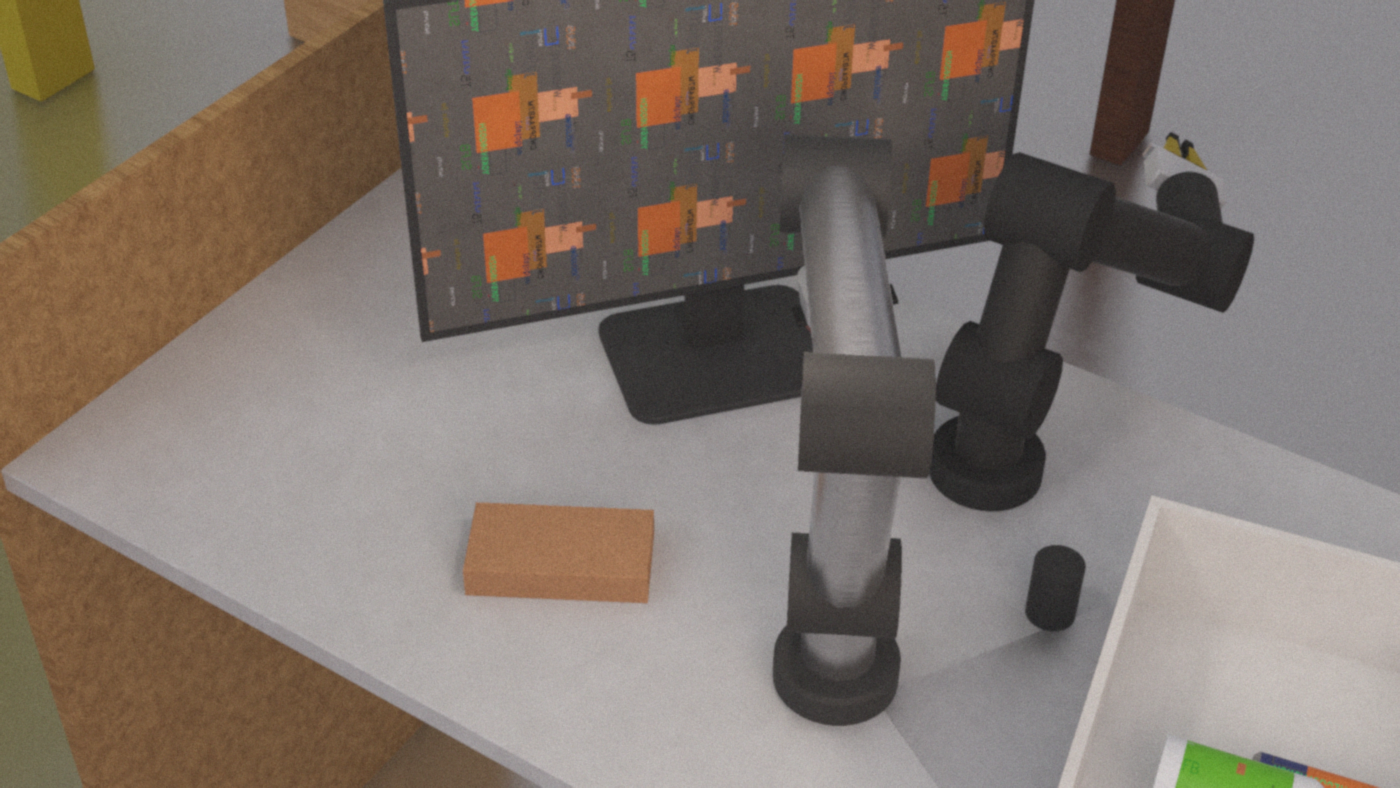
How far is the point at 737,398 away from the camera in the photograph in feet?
6.283

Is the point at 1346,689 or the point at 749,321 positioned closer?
the point at 1346,689

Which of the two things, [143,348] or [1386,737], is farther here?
[143,348]

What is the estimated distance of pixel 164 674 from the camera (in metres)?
2.193

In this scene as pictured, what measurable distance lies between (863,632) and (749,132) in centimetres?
50.3

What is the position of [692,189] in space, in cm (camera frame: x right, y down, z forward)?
(-0.7, -19.2, 182.4)

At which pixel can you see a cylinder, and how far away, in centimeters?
[1055, 588], 166.8 centimeters

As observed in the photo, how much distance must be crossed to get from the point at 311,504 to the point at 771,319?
0.511m

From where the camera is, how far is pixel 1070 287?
11.623 ft

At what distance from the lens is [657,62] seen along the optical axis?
1720 mm

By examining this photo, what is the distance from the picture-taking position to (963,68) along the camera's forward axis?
182.4 cm

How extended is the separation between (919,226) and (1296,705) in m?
0.596

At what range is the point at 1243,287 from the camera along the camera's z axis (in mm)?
3548

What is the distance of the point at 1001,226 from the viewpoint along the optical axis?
5.586ft

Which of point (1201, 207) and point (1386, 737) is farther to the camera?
point (1201, 207)

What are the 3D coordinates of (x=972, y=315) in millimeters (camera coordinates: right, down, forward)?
(489, -141, 3479)

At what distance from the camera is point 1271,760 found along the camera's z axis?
1533mm

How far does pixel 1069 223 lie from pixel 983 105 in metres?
0.234
